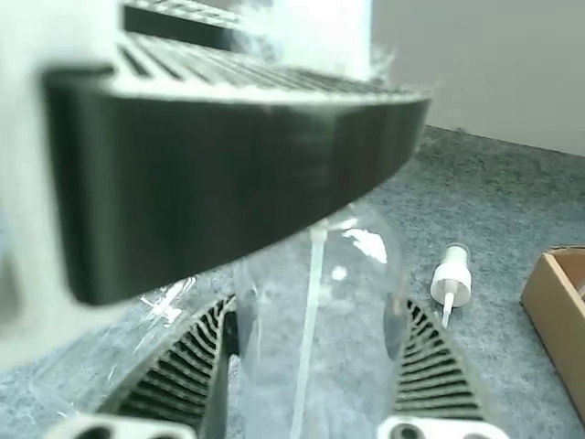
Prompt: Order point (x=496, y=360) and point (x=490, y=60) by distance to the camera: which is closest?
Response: point (x=496, y=360)

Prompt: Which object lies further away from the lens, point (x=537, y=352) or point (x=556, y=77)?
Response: point (x=556, y=77)

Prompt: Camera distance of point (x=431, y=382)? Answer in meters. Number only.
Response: 0.081

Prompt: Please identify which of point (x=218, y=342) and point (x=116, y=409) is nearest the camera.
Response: point (x=116, y=409)

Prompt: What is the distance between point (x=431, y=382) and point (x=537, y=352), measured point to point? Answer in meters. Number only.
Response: 0.192

